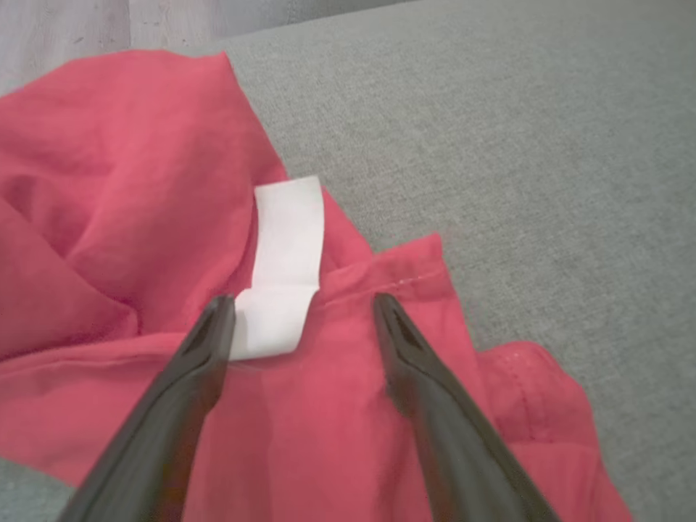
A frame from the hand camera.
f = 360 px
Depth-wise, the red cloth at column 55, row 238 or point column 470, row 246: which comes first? It's the red cloth at column 55, row 238.
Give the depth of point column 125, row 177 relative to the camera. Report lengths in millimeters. It's roughly 99 millimeters from the lens.
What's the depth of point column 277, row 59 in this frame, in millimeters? I'd say 218 millimeters.
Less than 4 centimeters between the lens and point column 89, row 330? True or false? False.
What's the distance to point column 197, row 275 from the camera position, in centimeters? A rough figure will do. Roughly 11 centimeters.
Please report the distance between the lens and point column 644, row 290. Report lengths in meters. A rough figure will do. Close to 0.14 meters.
